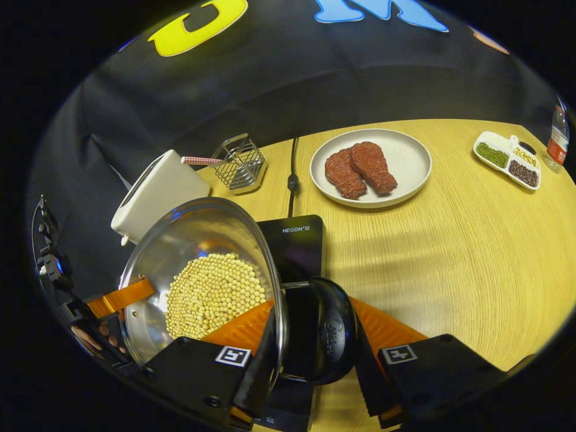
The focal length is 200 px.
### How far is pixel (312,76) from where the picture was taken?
About 326 millimetres from the camera.

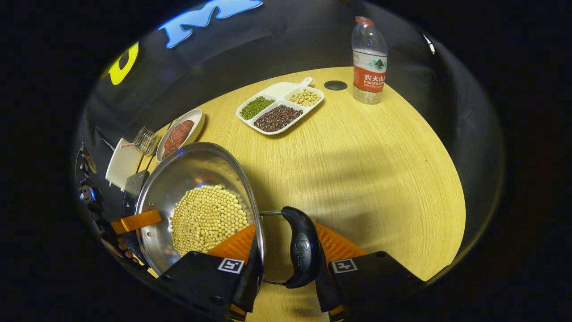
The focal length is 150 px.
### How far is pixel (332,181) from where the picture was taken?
About 169 millimetres from the camera.

